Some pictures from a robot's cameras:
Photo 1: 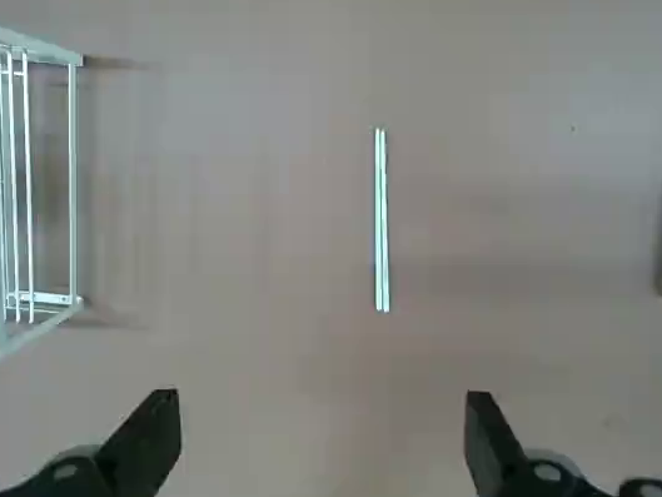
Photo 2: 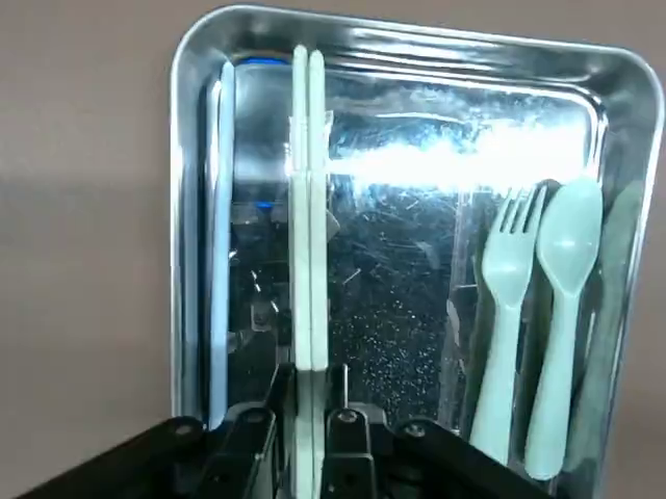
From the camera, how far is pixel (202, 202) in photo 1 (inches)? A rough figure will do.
About 24 in
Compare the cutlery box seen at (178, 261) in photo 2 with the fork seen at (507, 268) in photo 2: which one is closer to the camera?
The cutlery box
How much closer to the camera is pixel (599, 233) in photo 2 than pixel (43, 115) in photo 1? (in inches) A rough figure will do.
16 in
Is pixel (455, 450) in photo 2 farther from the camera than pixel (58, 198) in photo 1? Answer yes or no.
No
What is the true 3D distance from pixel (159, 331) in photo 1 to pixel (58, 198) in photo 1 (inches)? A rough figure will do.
About 8 in
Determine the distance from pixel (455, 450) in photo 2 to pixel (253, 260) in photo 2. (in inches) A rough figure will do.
About 5 in
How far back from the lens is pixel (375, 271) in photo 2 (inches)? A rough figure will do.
About 7 in
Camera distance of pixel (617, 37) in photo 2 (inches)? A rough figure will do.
About 7 in
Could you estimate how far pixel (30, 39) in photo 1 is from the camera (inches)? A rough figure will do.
About 19 in
